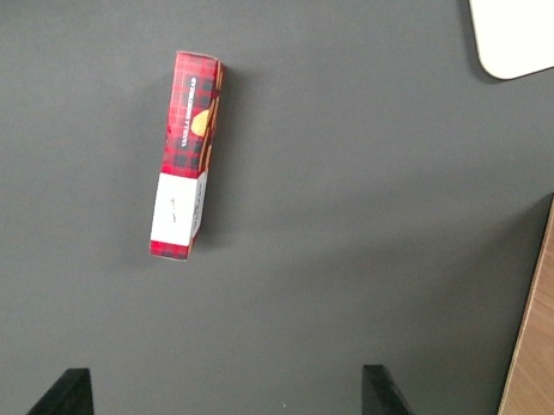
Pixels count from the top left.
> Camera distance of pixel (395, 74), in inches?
21.9 in
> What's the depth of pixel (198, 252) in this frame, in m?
0.594 m
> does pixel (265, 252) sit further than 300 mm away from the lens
yes
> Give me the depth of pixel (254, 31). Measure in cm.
54.1 cm
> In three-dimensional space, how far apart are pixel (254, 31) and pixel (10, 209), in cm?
37.5 cm
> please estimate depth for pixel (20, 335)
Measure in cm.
60.9 cm
